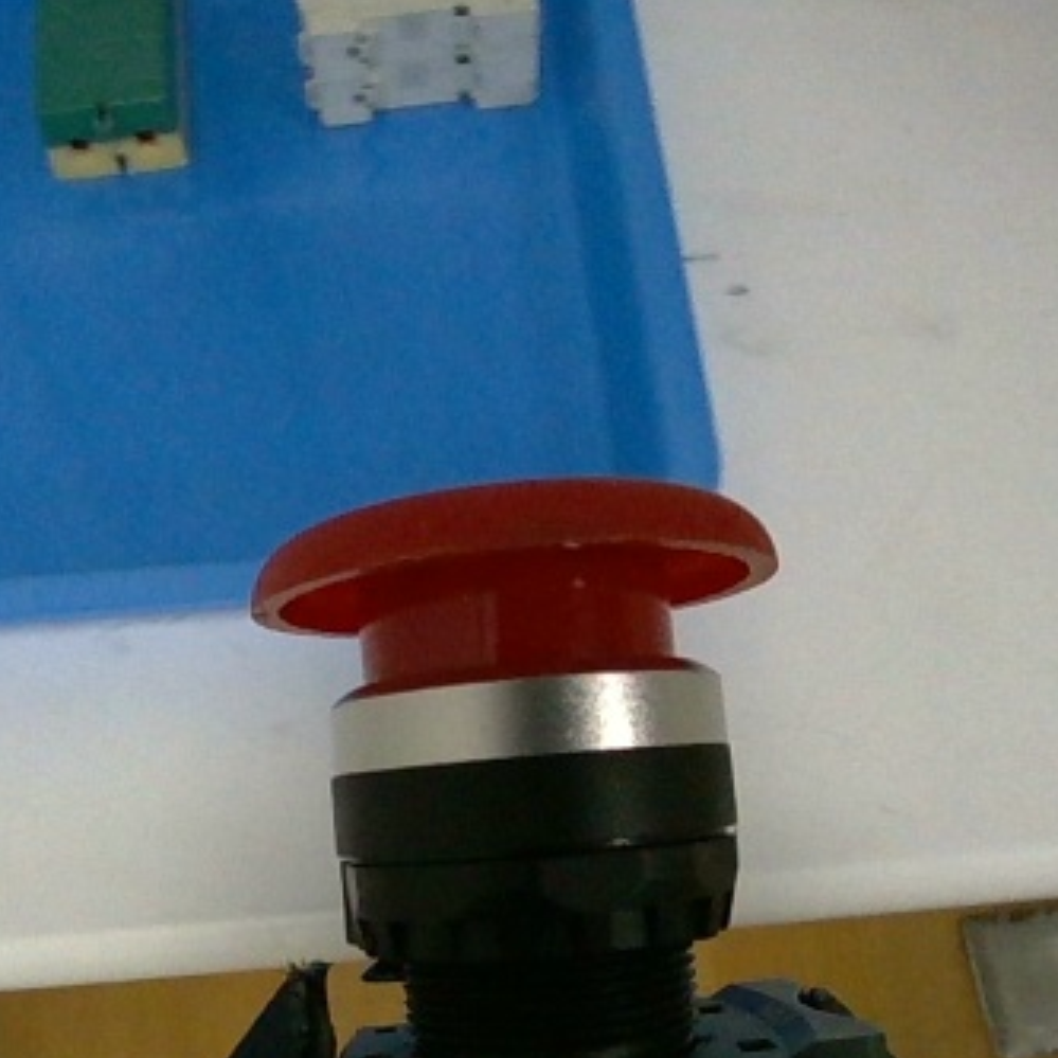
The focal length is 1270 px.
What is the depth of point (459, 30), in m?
0.416
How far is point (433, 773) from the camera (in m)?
0.084
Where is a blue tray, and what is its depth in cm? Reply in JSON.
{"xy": [211, 379], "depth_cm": 39.3}
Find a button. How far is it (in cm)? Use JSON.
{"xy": [516, 570], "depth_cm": 8.3}
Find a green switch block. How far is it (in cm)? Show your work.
Pixel: (106, 55)
Opposite edges: (36, 42), (179, 42)
Apparent span = 179 - 36 = 143 px
Physical span ~ 4.8 cm
Distance from the camera = focal length * physical span / apparent span = 1270 * 4.8 / 143 = 42.6 cm
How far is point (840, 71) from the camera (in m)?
0.442
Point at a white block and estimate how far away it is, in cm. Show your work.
Pixel: (420, 17)
Opposite edges: (300, 30), (538, 30)
Apparent span = 538 - 300 = 238 px
Physical span ~ 7.8 cm
Distance from the camera = focal length * physical span / apparent span = 1270 * 7.8 / 238 = 41.6 cm
